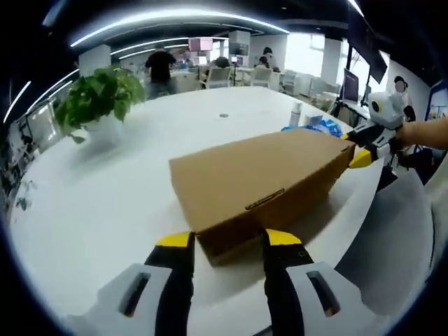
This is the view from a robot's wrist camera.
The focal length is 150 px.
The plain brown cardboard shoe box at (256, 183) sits 12.7 cm from the camera.
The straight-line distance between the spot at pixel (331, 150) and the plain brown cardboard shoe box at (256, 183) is 13.9 cm.
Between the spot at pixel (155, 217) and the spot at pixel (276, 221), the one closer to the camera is the spot at pixel (276, 221).
